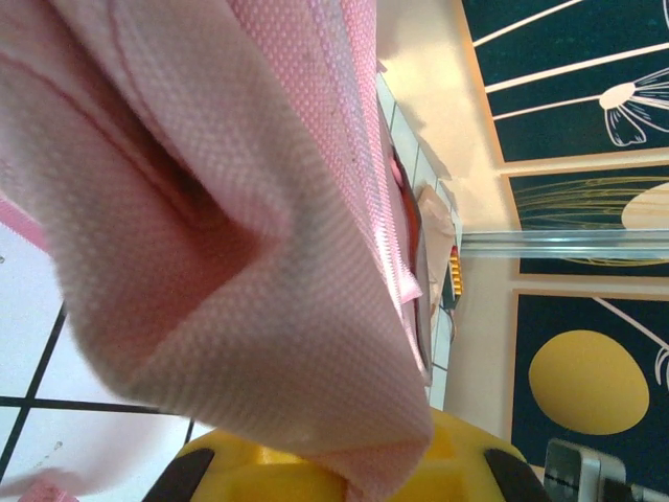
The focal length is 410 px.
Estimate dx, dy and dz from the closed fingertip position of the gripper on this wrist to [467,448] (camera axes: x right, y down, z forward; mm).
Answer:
(20, -4, -30)

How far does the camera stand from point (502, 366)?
0.793 meters

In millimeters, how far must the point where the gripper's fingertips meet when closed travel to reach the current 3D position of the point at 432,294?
479

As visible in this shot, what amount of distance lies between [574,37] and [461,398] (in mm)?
635

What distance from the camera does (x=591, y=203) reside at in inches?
27.04

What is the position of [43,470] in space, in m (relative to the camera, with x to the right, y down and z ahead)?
(-0.133, 0.099, 0.188)

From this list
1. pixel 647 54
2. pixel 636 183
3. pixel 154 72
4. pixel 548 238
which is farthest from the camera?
pixel 548 238

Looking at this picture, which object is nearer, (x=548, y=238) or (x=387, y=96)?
(x=387, y=96)

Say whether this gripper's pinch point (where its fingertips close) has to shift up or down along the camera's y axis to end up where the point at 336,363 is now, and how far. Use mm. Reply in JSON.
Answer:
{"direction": "up", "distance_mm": 19}

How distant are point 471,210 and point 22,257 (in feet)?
2.416

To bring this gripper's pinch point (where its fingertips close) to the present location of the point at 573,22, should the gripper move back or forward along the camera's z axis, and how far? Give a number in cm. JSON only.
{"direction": "forward", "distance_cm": 29.9}

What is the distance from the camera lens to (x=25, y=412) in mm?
182

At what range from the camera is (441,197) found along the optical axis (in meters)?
0.717

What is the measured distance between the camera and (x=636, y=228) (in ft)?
2.415

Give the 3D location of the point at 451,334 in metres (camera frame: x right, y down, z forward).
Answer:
(0.225, 0.153, 0.785)

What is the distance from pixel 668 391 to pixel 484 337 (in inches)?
11.67

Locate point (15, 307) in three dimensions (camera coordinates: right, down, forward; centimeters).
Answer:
(-13.8, 2.4, 17.7)

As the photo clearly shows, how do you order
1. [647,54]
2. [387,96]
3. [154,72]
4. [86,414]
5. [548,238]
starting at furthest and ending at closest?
[548,238], [387,96], [647,54], [86,414], [154,72]

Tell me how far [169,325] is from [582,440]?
840mm

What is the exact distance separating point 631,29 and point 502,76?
0.122m

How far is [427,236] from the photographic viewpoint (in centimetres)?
59.8

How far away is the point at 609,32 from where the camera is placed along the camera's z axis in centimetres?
39.6

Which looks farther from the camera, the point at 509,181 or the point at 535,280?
the point at 535,280

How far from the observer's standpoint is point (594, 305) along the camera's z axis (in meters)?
0.761

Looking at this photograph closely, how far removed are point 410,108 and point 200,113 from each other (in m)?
0.540

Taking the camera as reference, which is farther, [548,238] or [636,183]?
[548,238]

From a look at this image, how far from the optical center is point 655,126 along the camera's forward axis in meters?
0.496
